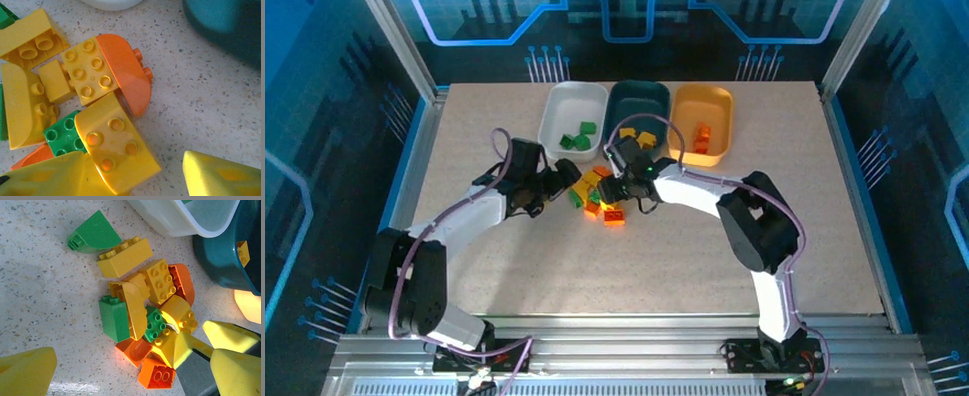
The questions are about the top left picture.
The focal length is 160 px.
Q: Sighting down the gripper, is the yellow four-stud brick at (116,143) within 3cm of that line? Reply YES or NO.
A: YES
